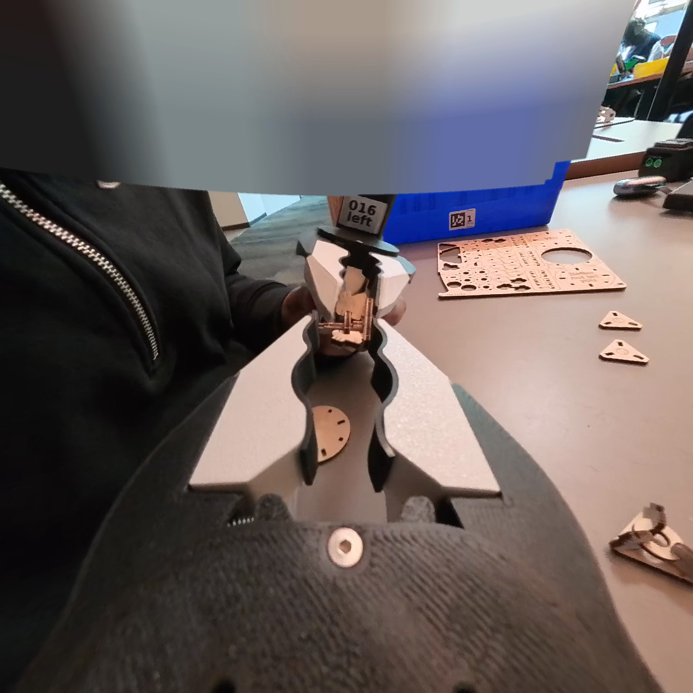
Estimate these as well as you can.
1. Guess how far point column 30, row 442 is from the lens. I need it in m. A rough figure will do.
0.14 m
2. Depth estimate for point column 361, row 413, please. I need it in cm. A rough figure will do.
24 cm
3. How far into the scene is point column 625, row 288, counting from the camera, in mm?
299 mm
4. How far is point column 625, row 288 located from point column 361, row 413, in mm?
304 mm
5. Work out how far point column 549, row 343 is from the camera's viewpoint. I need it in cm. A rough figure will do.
26 cm
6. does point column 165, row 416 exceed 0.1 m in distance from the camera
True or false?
True
